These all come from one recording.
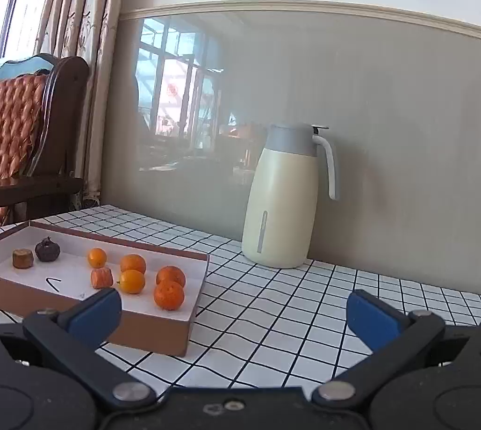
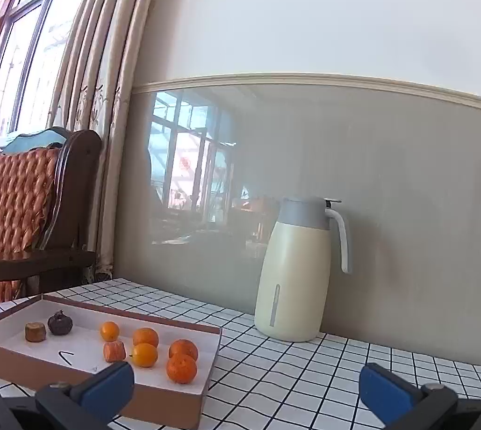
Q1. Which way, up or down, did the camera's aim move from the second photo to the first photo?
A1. down

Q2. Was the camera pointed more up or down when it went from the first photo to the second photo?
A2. up

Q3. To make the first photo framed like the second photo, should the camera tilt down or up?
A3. up

